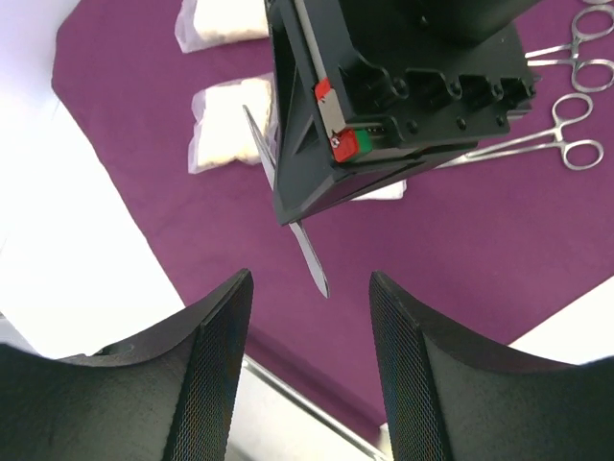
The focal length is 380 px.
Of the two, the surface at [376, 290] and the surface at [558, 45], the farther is the surface at [558, 45].
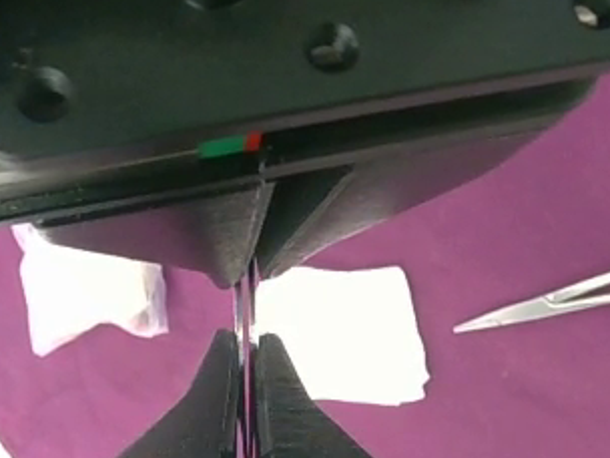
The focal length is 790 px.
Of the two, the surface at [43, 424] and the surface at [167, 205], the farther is the surface at [43, 424].
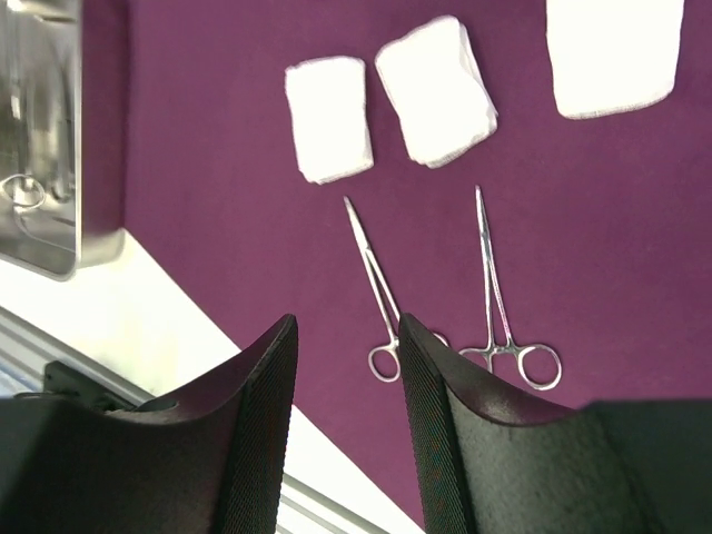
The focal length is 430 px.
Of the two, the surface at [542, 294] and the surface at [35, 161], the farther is the surface at [35, 161].
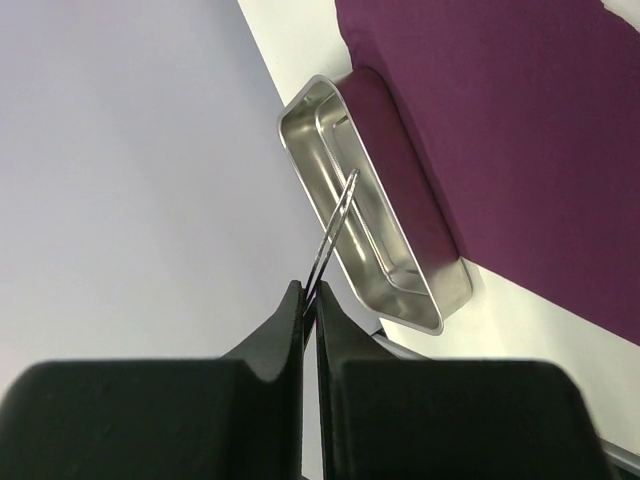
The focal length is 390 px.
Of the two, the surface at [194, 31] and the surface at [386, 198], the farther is the surface at [194, 31].
